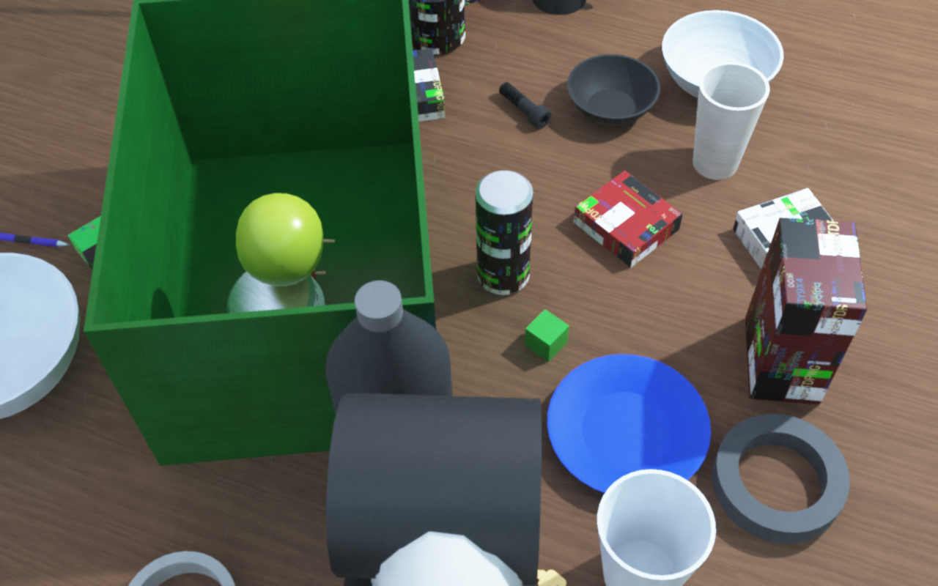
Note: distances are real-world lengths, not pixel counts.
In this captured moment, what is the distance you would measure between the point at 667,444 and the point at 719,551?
10.6 centimetres

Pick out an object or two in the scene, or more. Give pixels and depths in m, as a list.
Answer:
- bowl [613, 88]: 1.228 m
- box [627, 218]: 1.085 m

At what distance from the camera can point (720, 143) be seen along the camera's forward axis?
1098 mm

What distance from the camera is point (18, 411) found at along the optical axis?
0.957 metres

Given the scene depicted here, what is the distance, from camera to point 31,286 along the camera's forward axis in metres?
1.037

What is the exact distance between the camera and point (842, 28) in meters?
1.288

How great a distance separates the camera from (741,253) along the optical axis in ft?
3.576

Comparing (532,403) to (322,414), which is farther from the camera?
(322,414)

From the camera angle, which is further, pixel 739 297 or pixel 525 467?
pixel 739 297

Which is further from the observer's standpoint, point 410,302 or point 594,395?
point 594,395

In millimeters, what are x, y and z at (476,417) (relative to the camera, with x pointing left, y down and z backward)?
(-4, 70, -599)

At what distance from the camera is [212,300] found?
3.492 ft

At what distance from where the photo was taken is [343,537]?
58.0 centimetres

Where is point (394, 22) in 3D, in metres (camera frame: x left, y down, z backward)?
(0.074, -0.268, -1.046)

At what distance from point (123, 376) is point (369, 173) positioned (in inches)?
16.25

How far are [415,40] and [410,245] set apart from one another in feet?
0.984

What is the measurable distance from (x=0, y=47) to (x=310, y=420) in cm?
71.0

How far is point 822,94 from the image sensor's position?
122.3cm
